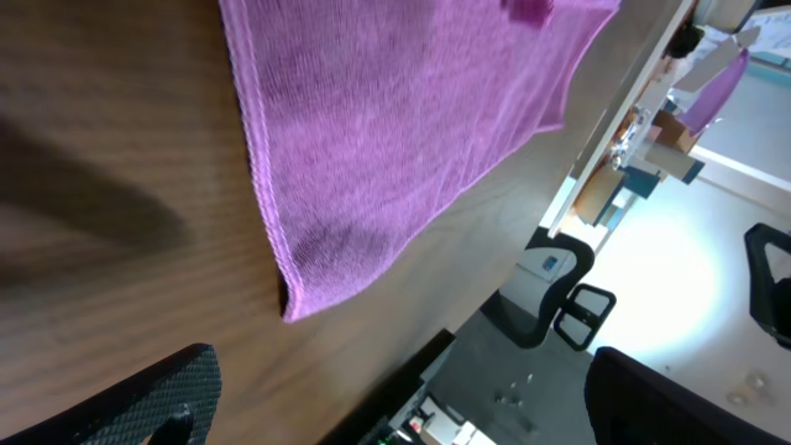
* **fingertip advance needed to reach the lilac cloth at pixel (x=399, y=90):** 8.3 centimetres
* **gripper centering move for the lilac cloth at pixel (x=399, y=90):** 0.1 centimetres right and 5.1 centimetres up
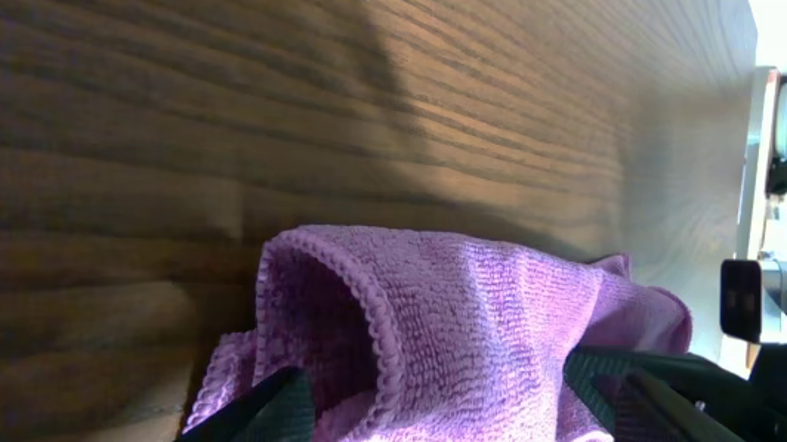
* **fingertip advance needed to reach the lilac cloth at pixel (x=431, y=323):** 1.4 centimetres
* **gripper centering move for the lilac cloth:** 0.5 centimetres left and 0.5 centimetres up
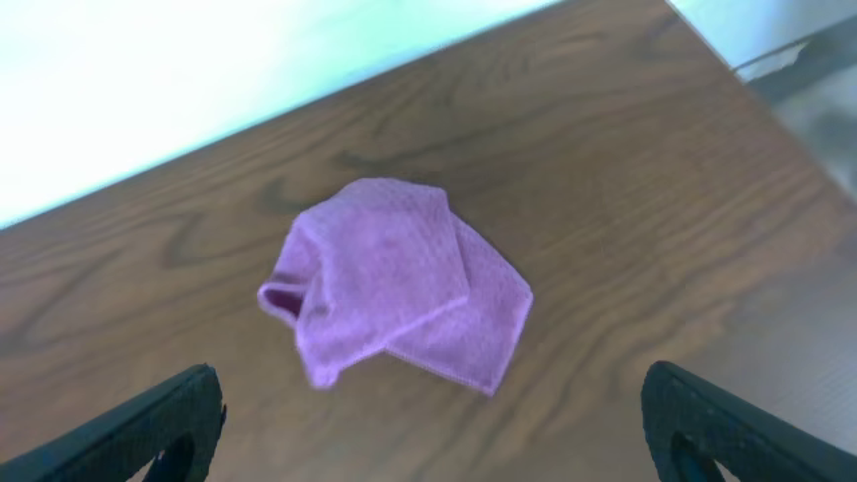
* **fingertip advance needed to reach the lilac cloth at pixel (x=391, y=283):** 20.5 centimetres
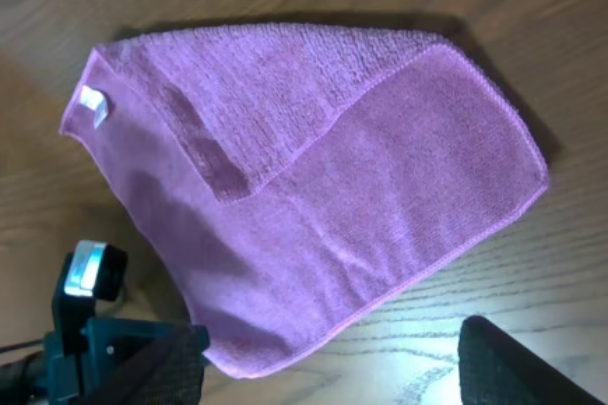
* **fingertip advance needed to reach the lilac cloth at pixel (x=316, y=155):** 21.3 centimetres
